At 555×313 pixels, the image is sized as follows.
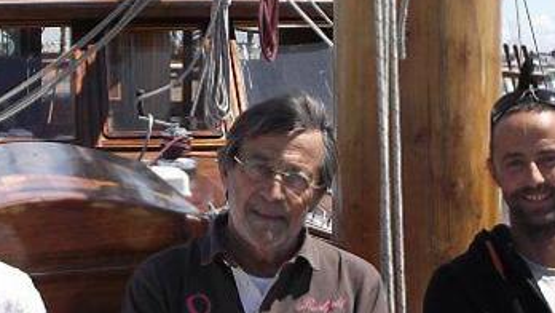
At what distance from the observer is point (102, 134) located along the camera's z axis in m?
5.96

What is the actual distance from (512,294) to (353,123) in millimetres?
774

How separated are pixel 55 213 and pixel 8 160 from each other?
461 mm

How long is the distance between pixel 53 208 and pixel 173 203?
369 millimetres

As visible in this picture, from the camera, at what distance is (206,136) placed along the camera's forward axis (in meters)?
6.08

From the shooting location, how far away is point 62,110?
601cm

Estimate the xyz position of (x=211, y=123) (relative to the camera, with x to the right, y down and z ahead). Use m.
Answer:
(-0.34, -0.17, 6.02)

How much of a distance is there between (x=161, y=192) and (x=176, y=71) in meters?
3.12

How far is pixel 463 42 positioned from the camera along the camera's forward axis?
2900mm

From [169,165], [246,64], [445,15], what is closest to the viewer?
[445,15]

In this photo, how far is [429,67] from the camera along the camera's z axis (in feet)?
9.53

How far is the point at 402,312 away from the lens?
2656 mm

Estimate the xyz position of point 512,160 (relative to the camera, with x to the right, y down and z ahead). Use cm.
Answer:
(48, 1, 243)

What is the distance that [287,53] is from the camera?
6609 mm

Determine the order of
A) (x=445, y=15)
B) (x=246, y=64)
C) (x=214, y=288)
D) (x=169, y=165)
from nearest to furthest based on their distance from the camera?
(x=214, y=288) < (x=445, y=15) < (x=169, y=165) < (x=246, y=64)

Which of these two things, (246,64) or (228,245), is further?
(246,64)

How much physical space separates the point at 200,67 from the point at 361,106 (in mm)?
3204

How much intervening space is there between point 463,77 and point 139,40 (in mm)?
3504

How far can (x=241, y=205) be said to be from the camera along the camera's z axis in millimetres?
2497

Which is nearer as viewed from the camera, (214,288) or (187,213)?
(214,288)

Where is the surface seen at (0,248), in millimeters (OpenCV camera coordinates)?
(-632, 209, 2693)

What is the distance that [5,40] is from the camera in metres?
6.19

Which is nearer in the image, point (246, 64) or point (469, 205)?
point (469, 205)
